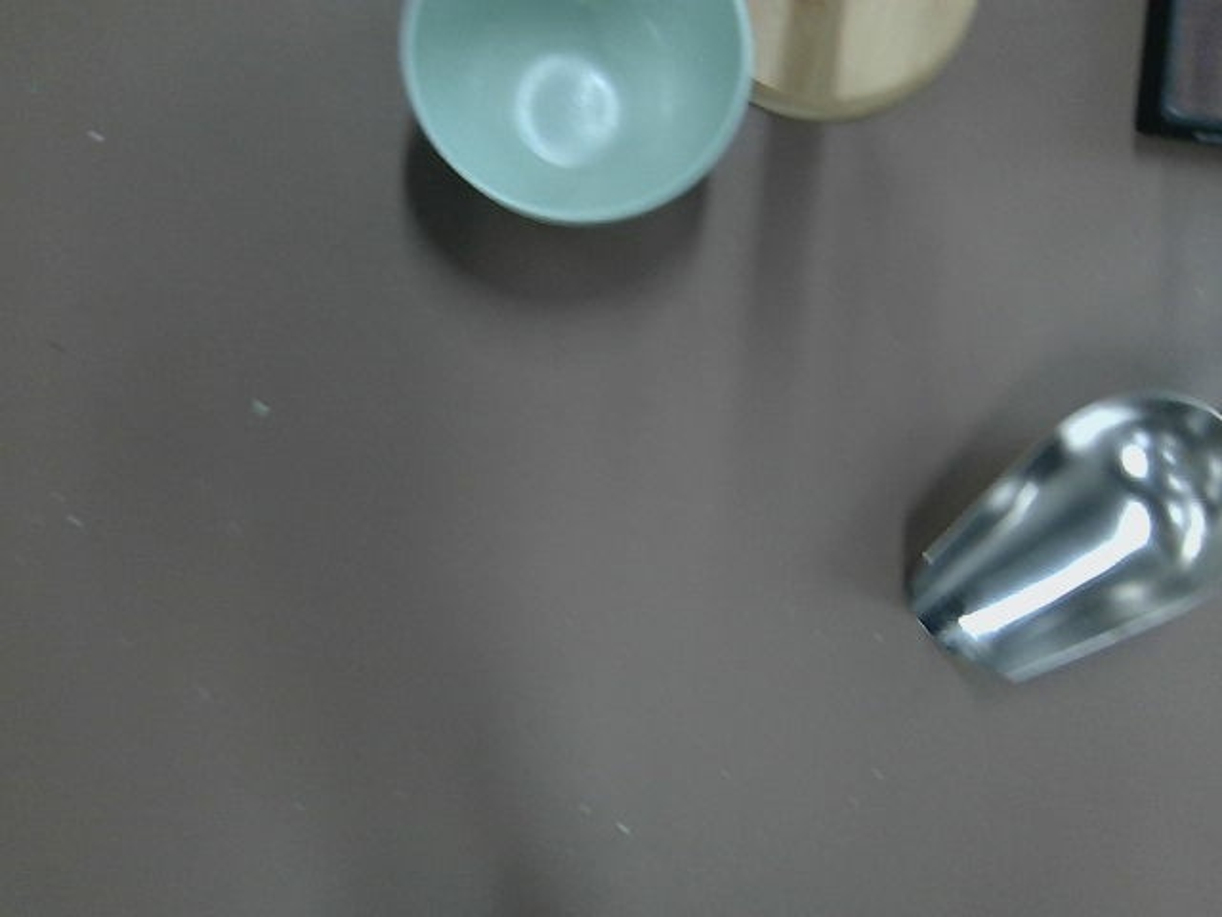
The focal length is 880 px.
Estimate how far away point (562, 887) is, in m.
0.381
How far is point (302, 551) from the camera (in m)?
0.368
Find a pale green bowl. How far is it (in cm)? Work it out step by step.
Location: (579, 109)
Edges: (417, 111), (743, 111)
Apparent span = 743 − 417 = 326 px
Real span ≈ 11.8 cm
Depth = focal length × real span ÷ apparent span = 880 × 11.8 ÷ 326 = 31.9 cm
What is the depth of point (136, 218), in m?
0.358
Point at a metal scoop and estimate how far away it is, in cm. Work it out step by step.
Location: (1089, 545)
Edges: (1020, 462), (1160, 621)
Apparent span = √((1160 − 1020)² + (621 − 462)²) = 212 px
Real span ≈ 8.9 cm
Depth = focal length × real span ÷ apparent span = 880 × 8.9 ÷ 212 = 36.9 cm
